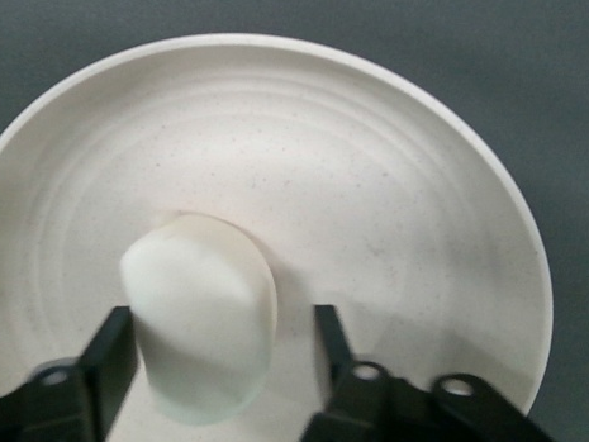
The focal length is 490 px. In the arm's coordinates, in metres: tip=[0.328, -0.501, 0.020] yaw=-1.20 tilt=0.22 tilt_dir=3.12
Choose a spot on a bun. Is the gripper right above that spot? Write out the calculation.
Bun: at (202, 312)
Where the gripper would land: (225, 350)
Gap right in the picture ≈ -0.005 m
Gap up in the picture ≈ 0.022 m
Picture right, in the arm's axes = (cos(yaw), sin(yaw)) = (cos(-1.20), sin(-1.20)) = (0.362, -0.932)
Picture up, in the arm's axes = (-sin(yaw), cos(yaw)) = (0.932, 0.362)
Move = gap right × picture right + gap up × picture up = -0.005 × (0.362, -0.932) + 0.022 × (0.932, 0.362) = (0.019, 0.013) m
New position = tip + move = (0.328, -0.501) + (0.019, 0.013) = (0.347, -0.488) m
Distance to move = √(0.019² + 0.013²) = 0.023 m
Lined up (within 0.02 m)? 0.023 ≥ 0.02, so no
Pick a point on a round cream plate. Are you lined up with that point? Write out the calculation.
Round cream plate: at (354, 172)
Where the gripper would land: (225, 350)
Gap right in the picture ≈ 0.043 m
Gap up in the picture ≈ 0.055 m
Picture right, in the arm's axes = (cos(yaw), sin(yaw)) = (cos(-1.20), sin(-1.20)) = (0.362, -0.932)
Picture up, in the arm's axes = (-sin(yaw), cos(yaw)) = (0.932, 0.362)
Move = gap right × picture right + gap up × picture up = 0.043 × (0.362, -0.932) + 0.055 × (0.932, 0.362) = (0.067, -0.020) m
New position = tip + move = (0.328, -0.501) + (0.067, -0.020) = (0.395, -0.521) m
Distance to move = √(0.067² + (-0.020)²) = 0.070 m
Lined up (within 0.02 m)? 0.070 ≥ 0.02, so no
